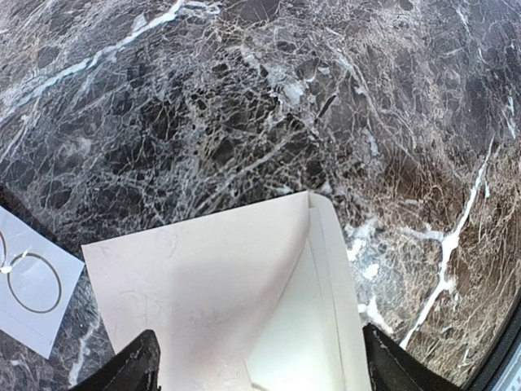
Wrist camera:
Q: Of the small white card at x=37, y=288 and the envelope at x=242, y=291, how many sit further right in the photo than the envelope: one or none?
A: None.
Q: Splitting the image with a vertical line between the envelope and the small white card at x=37, y=288, is the envelope in the right or left part?
A: Right.
